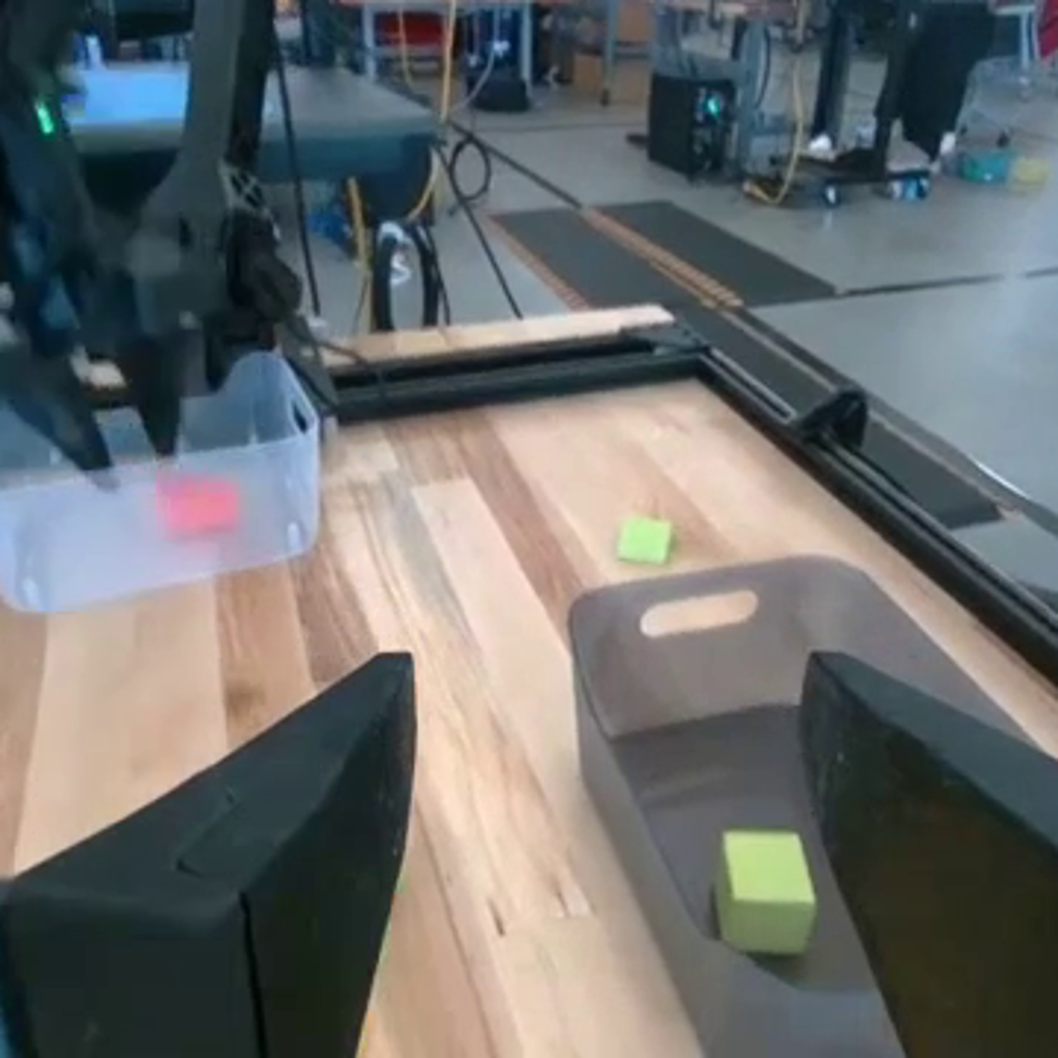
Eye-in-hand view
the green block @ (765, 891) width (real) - 3.3 cm
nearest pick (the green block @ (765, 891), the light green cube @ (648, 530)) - the green block
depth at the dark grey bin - 44.7 cm
